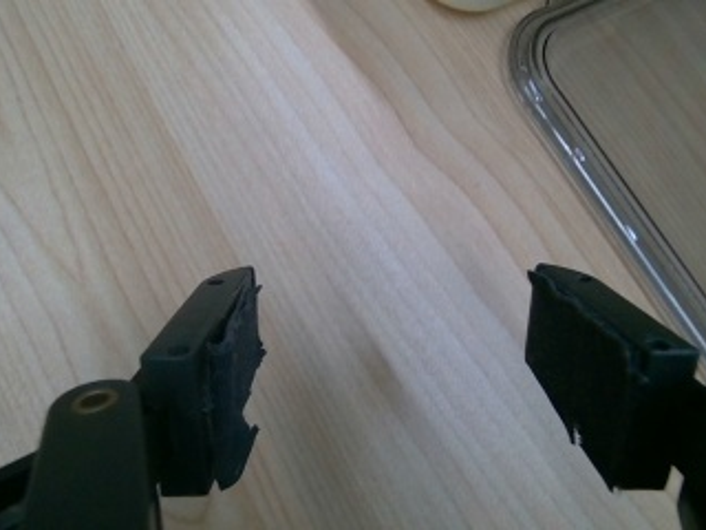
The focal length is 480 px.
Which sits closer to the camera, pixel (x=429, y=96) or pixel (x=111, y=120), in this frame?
pixel (x=111, y=120)

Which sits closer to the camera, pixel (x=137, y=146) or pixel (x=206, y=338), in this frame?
pixel (x=206, y=338)

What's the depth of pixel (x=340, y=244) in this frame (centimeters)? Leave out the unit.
14.4

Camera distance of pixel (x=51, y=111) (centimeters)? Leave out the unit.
13.4

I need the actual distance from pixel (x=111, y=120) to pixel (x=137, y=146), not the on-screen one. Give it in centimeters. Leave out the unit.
1.1

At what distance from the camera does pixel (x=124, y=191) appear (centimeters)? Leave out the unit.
13.3

